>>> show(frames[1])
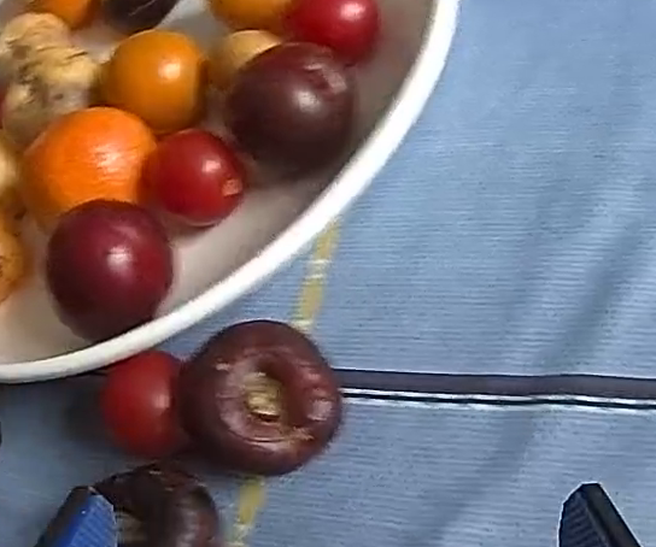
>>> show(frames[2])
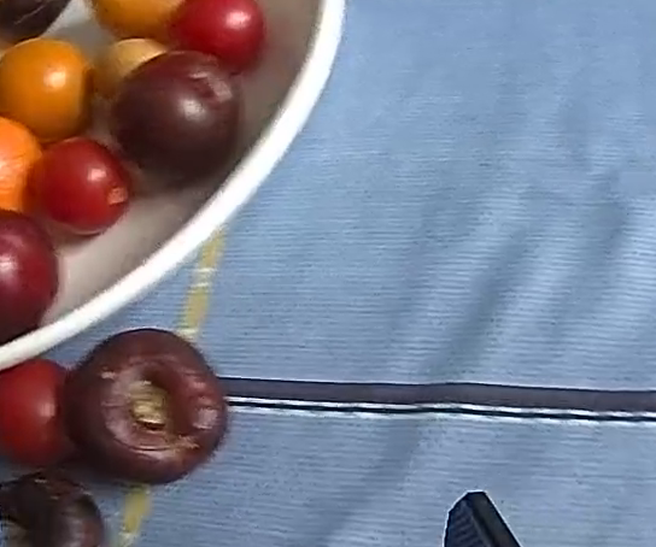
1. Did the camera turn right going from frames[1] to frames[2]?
Yes.
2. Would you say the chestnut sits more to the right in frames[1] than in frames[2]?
Yes.
